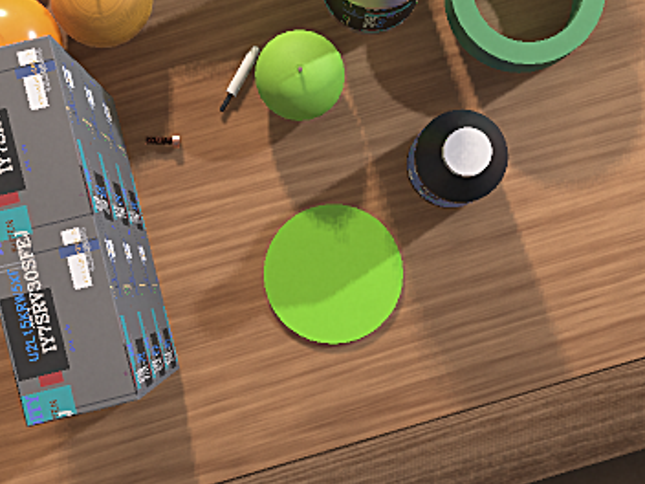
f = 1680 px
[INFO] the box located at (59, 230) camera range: 33.9 in
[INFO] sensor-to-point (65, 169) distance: 33.9 in
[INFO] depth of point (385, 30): 45.6 in
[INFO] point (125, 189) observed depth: 42.6 in
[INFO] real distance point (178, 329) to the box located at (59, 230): 12.4 in
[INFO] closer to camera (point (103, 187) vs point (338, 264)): point (103, 187)
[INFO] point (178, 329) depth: 45.9 in
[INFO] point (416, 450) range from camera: 74.8 in
